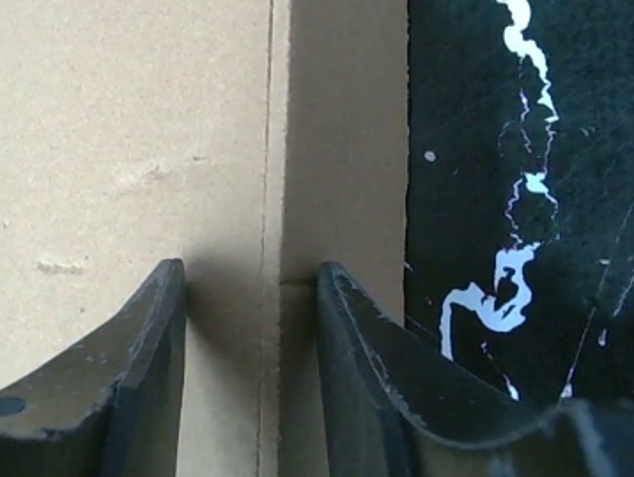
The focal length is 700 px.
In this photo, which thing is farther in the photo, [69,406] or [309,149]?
[309,149]

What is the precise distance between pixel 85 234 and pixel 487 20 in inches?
4.58

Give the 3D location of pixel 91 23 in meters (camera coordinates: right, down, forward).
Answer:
(-0.057, -0.054, 0.167)

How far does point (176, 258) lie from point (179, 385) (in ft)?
0.120

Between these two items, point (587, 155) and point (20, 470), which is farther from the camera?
point (587, 155)

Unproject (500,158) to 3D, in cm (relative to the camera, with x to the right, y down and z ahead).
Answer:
(4.6, -2.0, 17.7)

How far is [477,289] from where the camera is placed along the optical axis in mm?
179

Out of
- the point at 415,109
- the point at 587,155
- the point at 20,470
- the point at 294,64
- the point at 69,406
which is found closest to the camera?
the point at 20,470

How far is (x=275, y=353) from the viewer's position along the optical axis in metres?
0.137

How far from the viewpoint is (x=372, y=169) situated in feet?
0.565

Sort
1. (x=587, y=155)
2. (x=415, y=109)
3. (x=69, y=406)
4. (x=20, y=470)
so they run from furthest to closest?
(x=415, y=109), (x=587, y=155), (x=69, y=406), (x=20, y=470)

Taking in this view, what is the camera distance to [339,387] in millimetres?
107

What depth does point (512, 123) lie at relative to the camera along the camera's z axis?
17.6 cm

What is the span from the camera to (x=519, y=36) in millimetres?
176

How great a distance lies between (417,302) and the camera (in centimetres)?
18.7

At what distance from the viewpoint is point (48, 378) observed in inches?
3.32

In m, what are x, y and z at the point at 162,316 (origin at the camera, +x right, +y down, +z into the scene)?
(-0.025, 0.012, 0.110)

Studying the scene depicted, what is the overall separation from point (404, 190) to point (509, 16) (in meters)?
0.052

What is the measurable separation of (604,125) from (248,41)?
0.085 metres

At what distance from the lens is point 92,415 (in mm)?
69

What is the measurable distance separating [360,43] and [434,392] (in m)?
0.106

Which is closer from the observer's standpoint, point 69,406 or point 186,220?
point 69,406

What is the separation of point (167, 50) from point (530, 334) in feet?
0.357
